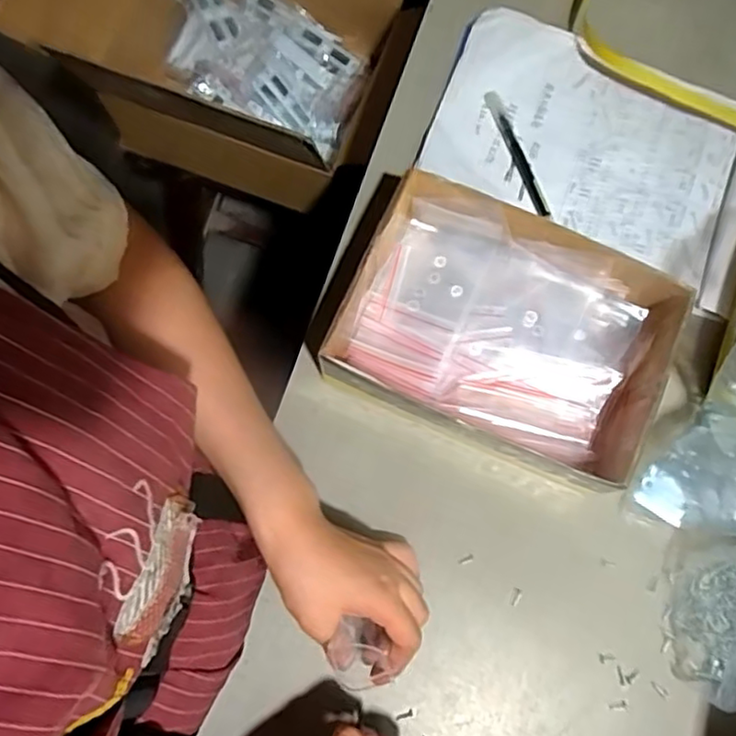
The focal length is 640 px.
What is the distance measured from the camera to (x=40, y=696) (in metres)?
0.226

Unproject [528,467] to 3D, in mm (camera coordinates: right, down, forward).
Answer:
(135, 84, 529)

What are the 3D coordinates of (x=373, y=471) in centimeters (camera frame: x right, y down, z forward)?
(0.5, 8.6, 52.4)

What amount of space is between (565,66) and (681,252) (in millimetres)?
207

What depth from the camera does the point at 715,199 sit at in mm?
582

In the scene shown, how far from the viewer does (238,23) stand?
0.884 m

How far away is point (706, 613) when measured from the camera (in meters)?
0.495

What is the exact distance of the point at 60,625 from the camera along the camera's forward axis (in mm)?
236

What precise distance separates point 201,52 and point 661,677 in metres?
0.886

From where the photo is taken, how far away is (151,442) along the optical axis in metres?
0.304

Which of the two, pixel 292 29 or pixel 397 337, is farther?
pixel 292 29

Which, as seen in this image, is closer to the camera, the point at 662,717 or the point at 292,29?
the point at 662,717

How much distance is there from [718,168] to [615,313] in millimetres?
188

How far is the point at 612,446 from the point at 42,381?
0.418 metres

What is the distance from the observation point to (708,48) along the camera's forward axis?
0.656 metres

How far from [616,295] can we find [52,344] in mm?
436

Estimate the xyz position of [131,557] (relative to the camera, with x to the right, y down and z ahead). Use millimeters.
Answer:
(-106, 86, 288)

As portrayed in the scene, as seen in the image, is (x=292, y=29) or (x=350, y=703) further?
(x=292, y=29)

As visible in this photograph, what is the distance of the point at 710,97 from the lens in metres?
0.587

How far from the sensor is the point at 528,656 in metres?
0.486

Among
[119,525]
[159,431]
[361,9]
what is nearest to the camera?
[119,525]

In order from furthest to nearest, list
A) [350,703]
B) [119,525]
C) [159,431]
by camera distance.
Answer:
[350,703]
[159,431]
[119,525]

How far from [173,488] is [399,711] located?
0.938 ft
